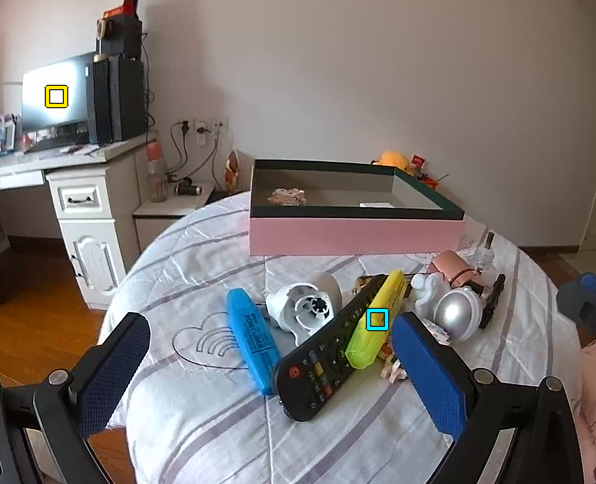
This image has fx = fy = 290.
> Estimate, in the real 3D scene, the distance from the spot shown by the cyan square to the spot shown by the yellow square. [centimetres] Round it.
166 centimetres.
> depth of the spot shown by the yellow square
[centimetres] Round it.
95 centimetres.
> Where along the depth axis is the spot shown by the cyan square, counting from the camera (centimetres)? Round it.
19 centimetres.
